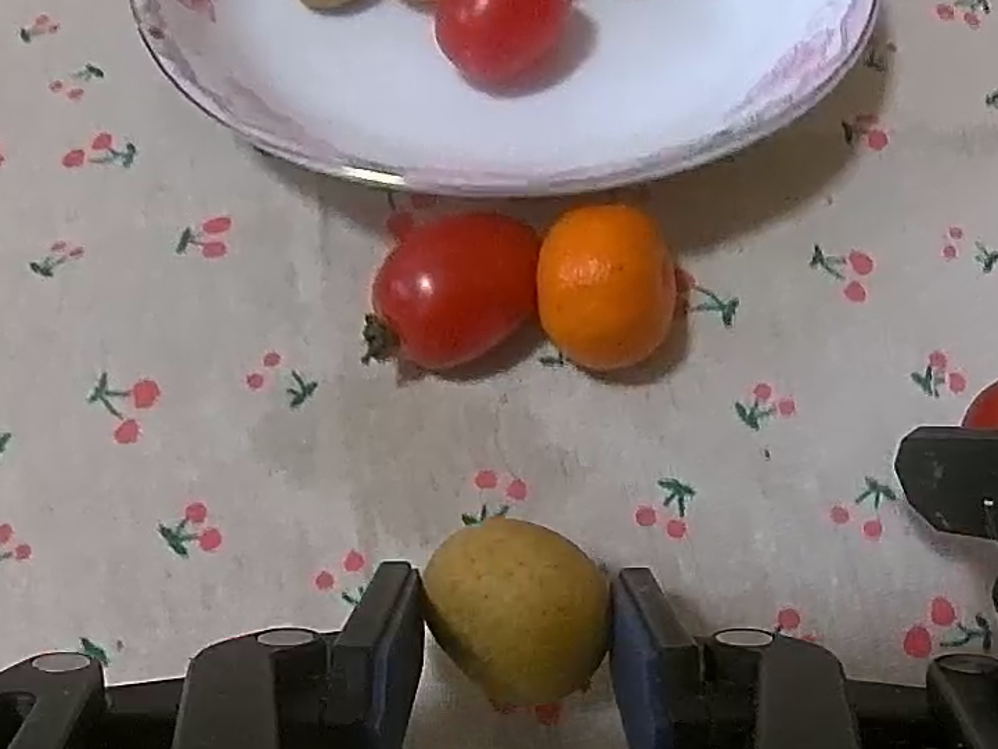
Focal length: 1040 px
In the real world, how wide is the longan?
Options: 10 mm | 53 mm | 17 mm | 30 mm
30 mm
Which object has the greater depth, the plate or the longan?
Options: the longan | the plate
the plate
